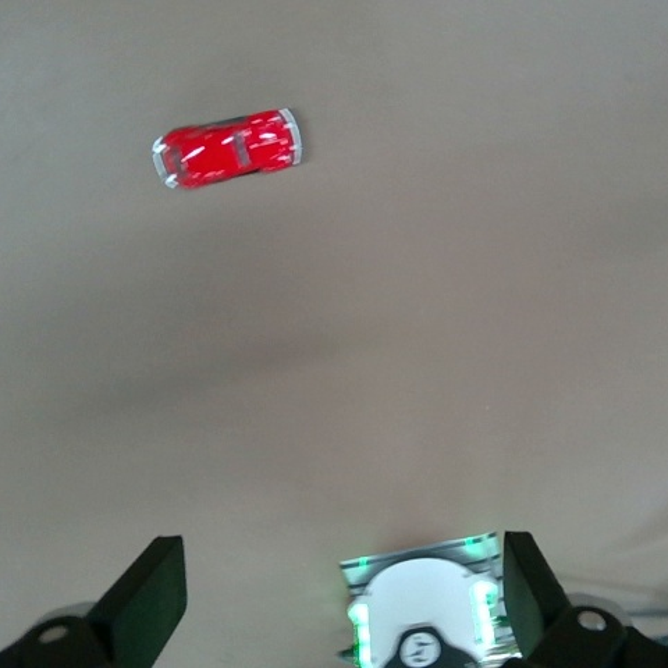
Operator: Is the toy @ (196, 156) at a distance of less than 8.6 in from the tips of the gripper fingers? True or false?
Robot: False.
